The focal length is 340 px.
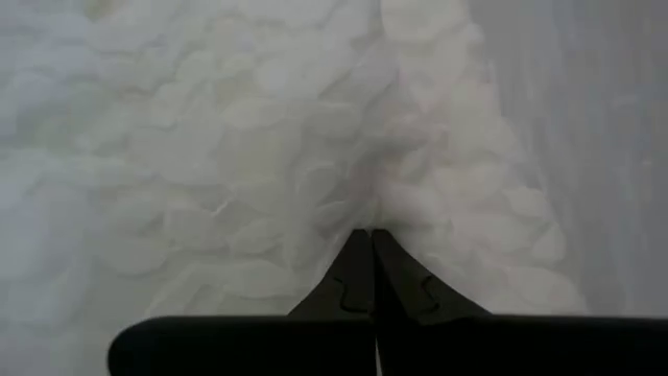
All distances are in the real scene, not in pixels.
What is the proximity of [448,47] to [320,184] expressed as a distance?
2.50 inches

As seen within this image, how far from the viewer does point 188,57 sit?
4.33 inches

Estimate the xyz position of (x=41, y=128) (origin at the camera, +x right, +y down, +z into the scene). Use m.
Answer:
(-0.096, -0.020, 0.109)

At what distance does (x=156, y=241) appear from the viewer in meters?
0.11

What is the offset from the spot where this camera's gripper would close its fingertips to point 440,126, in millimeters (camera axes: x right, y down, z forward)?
(24, -39, 0)

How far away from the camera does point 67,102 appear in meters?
0.11

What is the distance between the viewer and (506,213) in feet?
0.35

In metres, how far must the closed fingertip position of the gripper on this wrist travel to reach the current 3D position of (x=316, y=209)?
0.02

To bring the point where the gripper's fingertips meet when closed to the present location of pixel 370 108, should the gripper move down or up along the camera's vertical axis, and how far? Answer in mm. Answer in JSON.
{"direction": "up", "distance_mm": 44}

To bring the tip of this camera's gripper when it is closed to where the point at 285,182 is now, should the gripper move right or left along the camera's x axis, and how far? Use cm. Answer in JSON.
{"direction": "left", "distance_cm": 2.6}

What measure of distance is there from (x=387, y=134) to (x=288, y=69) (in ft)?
0.12

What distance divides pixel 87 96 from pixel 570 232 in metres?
0.16

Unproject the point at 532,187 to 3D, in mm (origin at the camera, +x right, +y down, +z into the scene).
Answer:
(63, -1, 107)

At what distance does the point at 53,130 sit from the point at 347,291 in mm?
111

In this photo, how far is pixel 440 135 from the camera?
109 mm

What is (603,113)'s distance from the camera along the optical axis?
110 mm

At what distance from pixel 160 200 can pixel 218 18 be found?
62mm

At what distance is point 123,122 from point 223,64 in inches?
1.48

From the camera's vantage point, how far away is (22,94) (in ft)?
0.36

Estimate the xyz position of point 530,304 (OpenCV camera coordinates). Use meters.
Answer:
(0.062, 0.036, 0.106)

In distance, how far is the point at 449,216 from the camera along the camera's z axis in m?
0.11

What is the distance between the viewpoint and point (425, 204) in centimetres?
10.7
